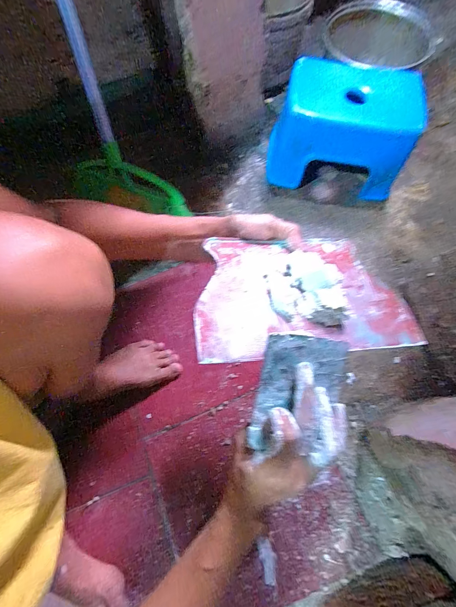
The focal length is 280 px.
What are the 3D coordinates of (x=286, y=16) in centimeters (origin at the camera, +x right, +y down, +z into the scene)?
(12.8, -62.7, 61.5)

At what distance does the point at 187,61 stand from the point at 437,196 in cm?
60.0

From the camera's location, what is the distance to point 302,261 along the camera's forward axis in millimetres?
286

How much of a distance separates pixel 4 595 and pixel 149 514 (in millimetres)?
316

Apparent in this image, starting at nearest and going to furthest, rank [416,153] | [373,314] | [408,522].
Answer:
[373,314] → [408,522] → [416,153]

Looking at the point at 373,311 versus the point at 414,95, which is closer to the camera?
the point at 373,311

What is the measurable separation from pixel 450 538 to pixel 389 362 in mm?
256

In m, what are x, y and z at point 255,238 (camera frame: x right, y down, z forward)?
(0.031, -0.072, 0.312)

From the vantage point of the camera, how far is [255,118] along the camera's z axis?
635mm

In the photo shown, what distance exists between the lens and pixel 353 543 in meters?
0.431

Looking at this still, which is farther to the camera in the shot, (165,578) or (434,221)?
(434,221)

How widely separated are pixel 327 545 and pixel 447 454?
28.9 cm

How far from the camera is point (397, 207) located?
25.03 inches

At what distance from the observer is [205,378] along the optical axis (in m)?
0.532

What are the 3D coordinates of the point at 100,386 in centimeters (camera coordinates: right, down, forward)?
(-22.4, 14.5, 49.5)

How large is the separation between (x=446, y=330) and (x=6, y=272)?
2.242 feet

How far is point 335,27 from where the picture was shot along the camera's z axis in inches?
25.78

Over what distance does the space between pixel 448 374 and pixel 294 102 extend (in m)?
0.579

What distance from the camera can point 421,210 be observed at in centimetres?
63.5

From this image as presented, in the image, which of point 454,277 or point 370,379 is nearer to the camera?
point 370,379

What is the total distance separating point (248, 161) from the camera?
26.36 inches

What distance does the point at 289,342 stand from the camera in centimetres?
23.7

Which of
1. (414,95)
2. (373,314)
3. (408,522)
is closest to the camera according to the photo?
(373,314)
